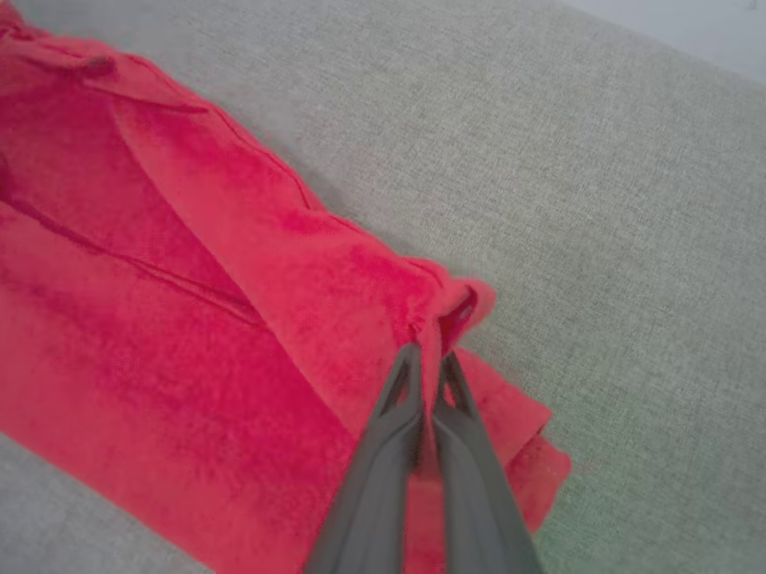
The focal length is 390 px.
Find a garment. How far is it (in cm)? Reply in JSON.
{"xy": [150, 320], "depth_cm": 16.0}
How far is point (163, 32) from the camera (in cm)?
21.5
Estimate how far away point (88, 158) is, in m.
0.18
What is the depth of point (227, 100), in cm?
19.9
